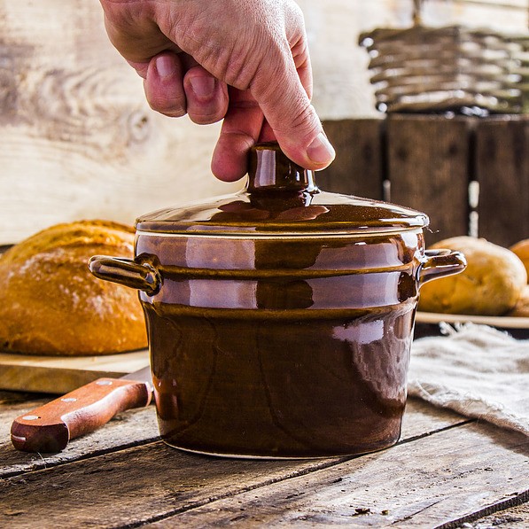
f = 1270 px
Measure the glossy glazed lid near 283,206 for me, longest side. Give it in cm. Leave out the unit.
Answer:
15.9
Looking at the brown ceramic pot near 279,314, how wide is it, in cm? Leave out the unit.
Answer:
17.7
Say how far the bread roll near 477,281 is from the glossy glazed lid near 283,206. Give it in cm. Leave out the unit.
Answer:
45.5
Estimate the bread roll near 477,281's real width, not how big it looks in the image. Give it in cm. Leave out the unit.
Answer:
9.6
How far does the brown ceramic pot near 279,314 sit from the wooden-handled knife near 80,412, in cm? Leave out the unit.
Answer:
15.4
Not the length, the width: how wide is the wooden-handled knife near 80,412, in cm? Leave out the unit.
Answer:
2.6
